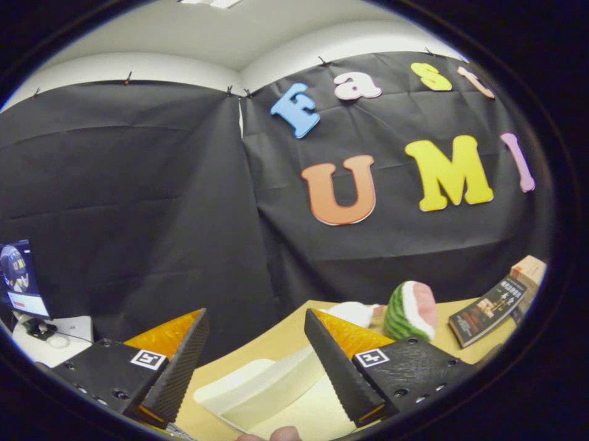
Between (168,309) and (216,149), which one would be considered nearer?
(168,309)

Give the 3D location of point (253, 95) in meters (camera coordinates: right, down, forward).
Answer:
(-0.235, -0.979, 1.062)

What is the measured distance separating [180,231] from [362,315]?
0.77 meters

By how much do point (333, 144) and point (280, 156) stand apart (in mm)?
301

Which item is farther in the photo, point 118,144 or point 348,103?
point 348,103

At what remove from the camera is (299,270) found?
0.98 m

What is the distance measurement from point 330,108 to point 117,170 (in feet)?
3.41

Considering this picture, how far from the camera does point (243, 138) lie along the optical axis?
1048mm

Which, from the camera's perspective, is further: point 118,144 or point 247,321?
point 247,321

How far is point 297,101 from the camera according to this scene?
36.28 inches

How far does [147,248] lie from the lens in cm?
63.0

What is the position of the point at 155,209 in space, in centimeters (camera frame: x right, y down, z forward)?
(-56.7, -5.7, 66.9)

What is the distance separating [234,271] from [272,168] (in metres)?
0.64

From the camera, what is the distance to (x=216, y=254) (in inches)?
33.07

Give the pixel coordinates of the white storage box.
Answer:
(262, 386)

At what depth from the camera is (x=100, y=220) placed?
18.77 inches

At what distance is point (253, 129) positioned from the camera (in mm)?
1039

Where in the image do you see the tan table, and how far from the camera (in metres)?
(288,343), 0.493 metres

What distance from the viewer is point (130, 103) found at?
0.51m
